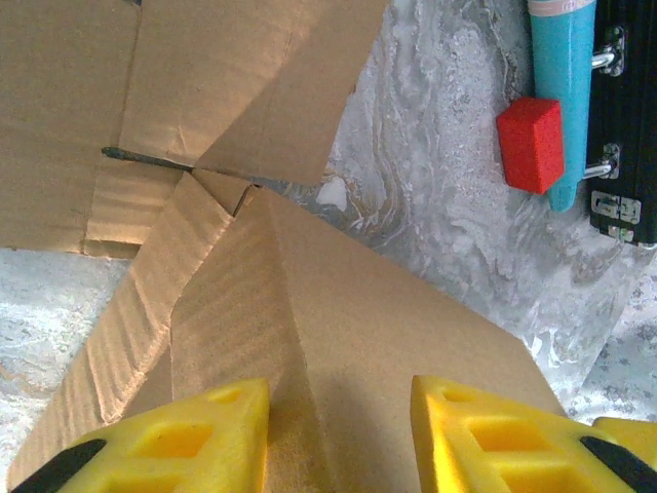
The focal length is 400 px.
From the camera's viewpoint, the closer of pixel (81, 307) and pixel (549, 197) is pixel (81, 307).
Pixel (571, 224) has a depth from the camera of 399 millimeters.
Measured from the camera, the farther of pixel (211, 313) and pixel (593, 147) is pixel (593, 147).
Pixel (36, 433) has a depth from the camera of 178 millimeters.
